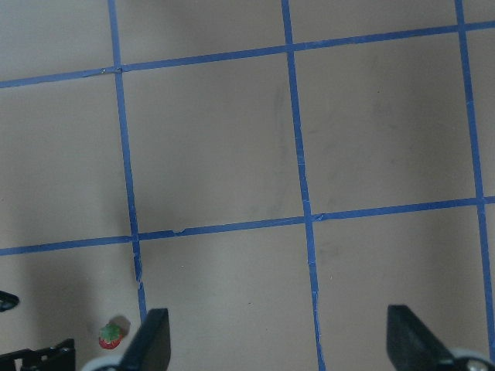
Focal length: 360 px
1. up or down in the picture so the gripper points at the strawberry
down
2. How far ahead, along the approach direction, is the strawberry from the gripper fingers?
about 0.302 m
3. how far left-right is the strawberry relative to the hand
left: 0.200 m
